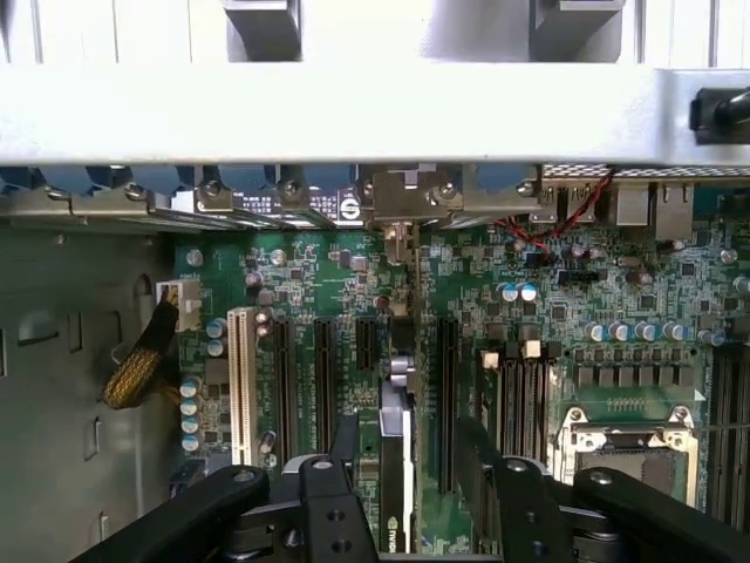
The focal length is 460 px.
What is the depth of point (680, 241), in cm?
21.9
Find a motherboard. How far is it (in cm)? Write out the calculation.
Position in the image: (579, 345)
Opposite edges: (182, 398), (736, 377)
Size in pixels = √((736 − 182)² + (398 − 377)²) = 554 px
True size ≈ 28.3 cm
Depth = focal length × true size ÷ size in pixels = 460 × 28.3 ÷ 554 = 23.5 cm
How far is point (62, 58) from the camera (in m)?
0.239
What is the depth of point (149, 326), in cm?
17.6
